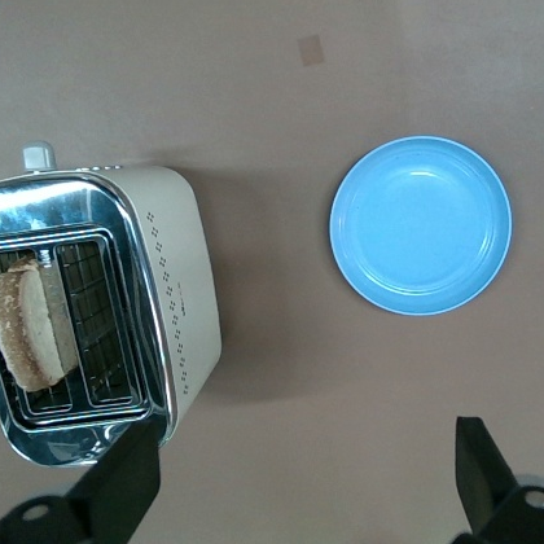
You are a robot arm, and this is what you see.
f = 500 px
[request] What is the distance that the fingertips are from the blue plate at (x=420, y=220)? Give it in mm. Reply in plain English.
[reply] Measured from the fingertips, the blue plate is 420mm away.
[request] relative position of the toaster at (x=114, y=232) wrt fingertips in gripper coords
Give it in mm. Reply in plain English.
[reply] Relative to the gripper's fingertips, the toaster is positioned 168mm to the left, 47mm up and 232mm forward.
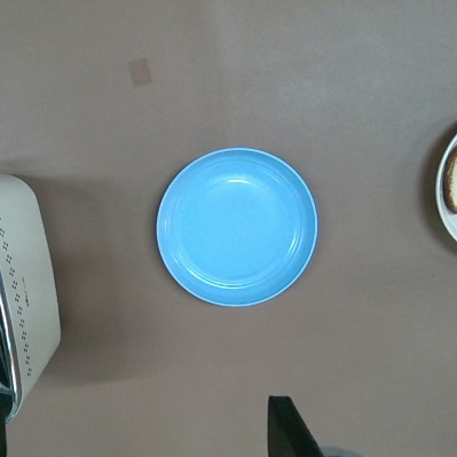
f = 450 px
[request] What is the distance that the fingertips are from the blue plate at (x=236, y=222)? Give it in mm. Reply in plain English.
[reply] Measured from the fingertips, the blue plate is 420mm away.
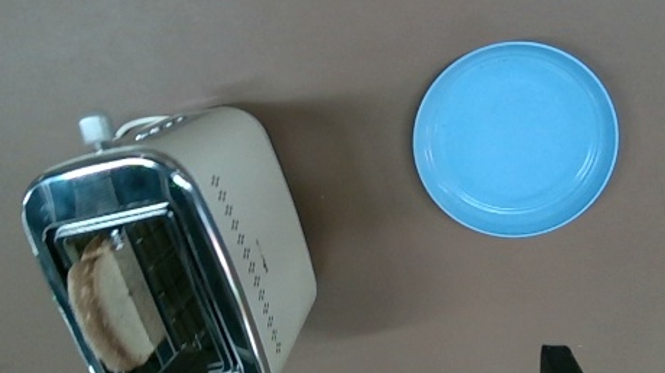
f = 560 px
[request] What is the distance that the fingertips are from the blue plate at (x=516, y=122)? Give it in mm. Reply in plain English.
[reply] Measured from the fingertips, the blue plate is 420mm away.
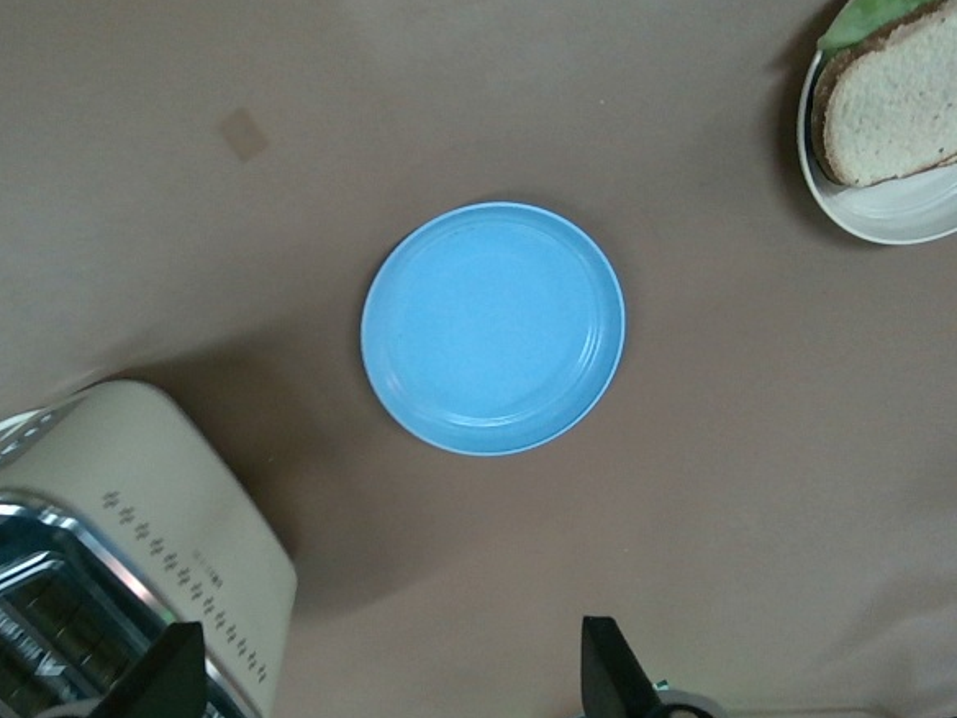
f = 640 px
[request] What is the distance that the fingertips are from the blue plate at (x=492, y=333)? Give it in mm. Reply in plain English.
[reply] Measured from the fingertips, the blue plate is 350mm away.
